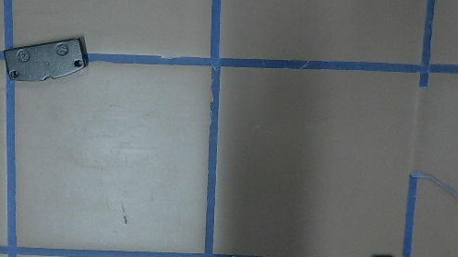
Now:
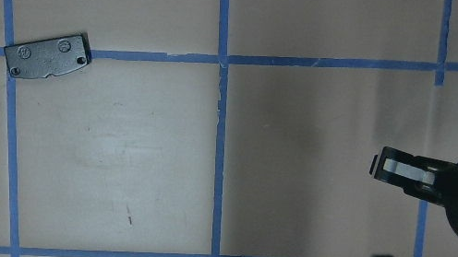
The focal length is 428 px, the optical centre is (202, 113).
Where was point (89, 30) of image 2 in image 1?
[85, 34]
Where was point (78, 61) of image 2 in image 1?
[76, 64]
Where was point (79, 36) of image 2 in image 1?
[77, 40]
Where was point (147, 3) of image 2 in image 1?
[142, 8]
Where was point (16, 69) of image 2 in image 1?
[15, 72]
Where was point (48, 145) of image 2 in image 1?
[45, 145]
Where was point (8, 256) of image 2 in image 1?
[6, 256]
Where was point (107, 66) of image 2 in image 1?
[103, 69]
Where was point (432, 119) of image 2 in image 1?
[418, 119]
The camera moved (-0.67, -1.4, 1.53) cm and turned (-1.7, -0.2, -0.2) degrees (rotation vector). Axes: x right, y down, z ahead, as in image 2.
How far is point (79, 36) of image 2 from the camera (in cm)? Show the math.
Same point in image 1: (77, 40)
Lens distortion: small
Corrected for the turn = (77, 40) rotated by (1.7, 0.2, 0.2) degrees = (78, 27)
Parallax in y = 27 - 36 = -9 px, too small to triangulate
Estimated depth ≈ 46.8 cm
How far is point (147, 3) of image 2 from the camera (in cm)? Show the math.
Same point in image 1: (142, 8)
Lens distortion: small
Corrected for the turn = (142, 8) rotated by (1.7, 0.2, 0.2) degrees = (143, -6)
Parallax in y = -6 - 3 = -9 px, too small to triangulate
Estimated depth ≈ 47.1 cm
